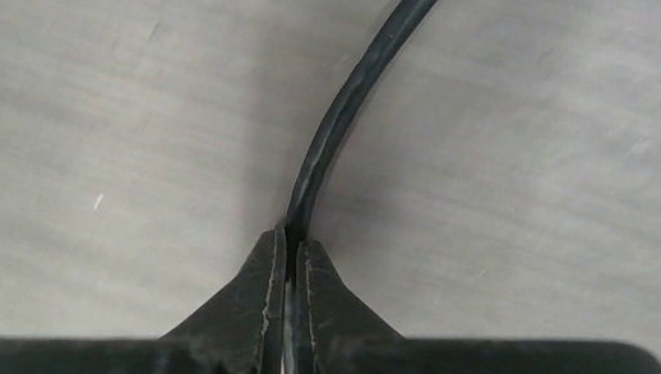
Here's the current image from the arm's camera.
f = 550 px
(1) Range to the surface at column 393, row 232? Answer in m.
Solution: 0.147
(2) Estimate the camera's range to the surface at column 326, row 185. Answer in m.
Solution: 0.144
(3) The surface at column 615, row 199 — depth? Answer in m.
Solution: 0.139
(4) How far back from the lens is the surface at column 174, row 35? Answer in m.
Solution: 0.134
(5) What's the camera's distance to the surface at column 116, row 207? Answer in m.
Solution: 0.152
(6) Where along the depth axis is the surface at column 468, row 296, counting from the camera? Answer in m.
Solution: 0.152
